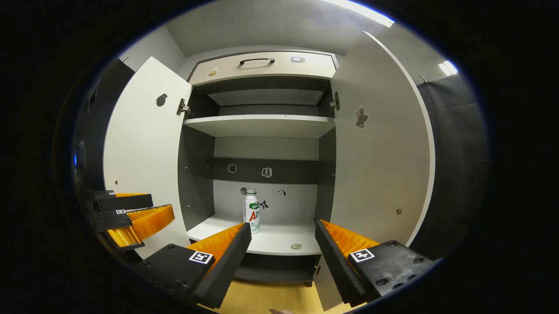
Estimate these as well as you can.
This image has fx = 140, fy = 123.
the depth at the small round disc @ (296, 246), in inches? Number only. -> 15.1
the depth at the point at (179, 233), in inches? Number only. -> 12.2
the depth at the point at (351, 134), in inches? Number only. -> 10.2
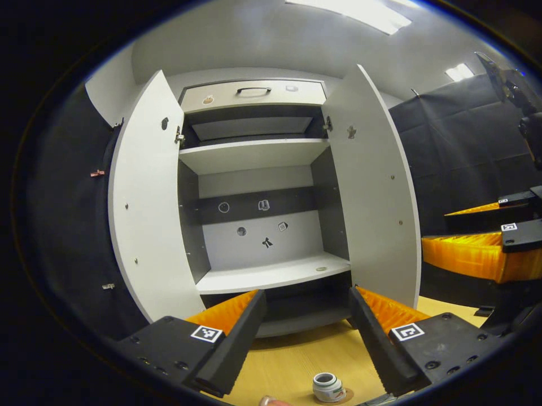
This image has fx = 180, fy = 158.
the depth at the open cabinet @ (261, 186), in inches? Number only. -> 29.8
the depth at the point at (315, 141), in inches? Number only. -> 21.2
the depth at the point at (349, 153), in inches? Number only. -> 16.6
